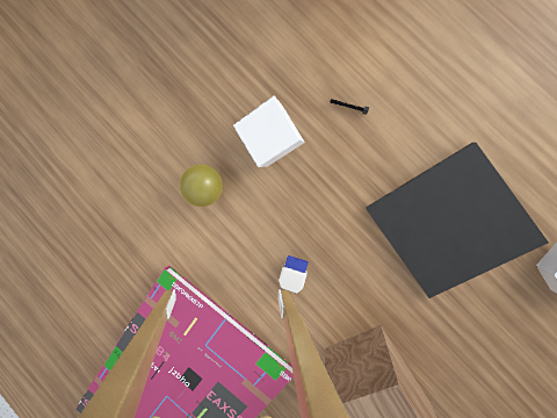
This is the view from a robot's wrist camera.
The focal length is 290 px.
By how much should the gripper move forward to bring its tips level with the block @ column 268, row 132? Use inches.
3.3 inches.

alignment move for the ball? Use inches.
1.0 inches to the left and 1.8 inches up.

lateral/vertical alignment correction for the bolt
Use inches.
3.9 inches to the right and 4.3 inches up.

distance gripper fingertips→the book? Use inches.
7.1 inches.

